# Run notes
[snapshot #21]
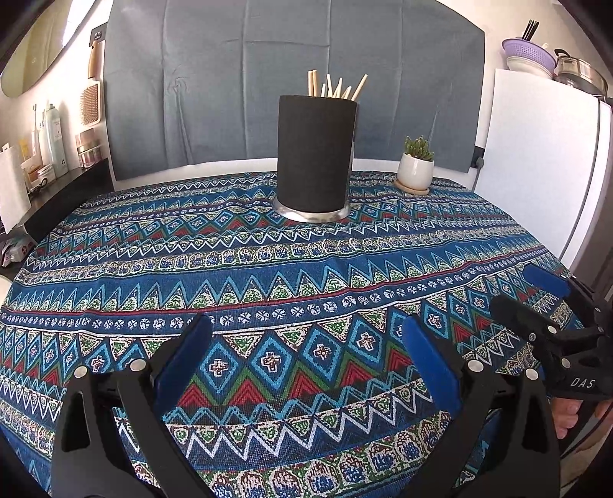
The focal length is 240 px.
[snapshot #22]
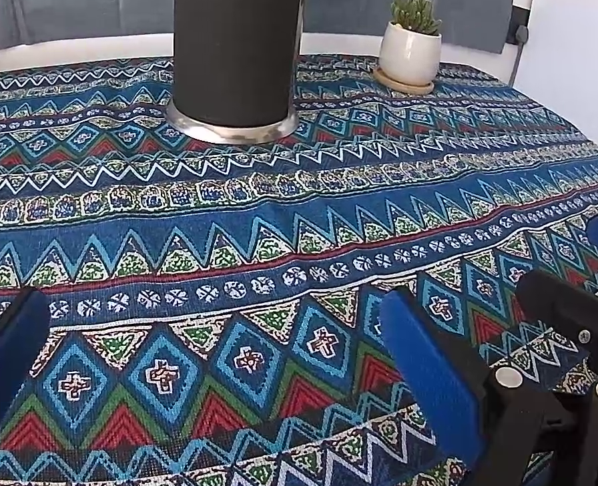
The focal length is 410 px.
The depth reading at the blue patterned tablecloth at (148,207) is 23.6 cm.
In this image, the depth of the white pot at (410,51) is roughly 44.3 cm.
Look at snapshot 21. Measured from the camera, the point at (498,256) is 28.0 cm away.
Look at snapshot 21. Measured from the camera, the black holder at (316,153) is 26.9 cm away.
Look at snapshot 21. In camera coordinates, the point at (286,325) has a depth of 17.8 cm.
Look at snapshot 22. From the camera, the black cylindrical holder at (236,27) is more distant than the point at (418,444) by 10.3 cm.
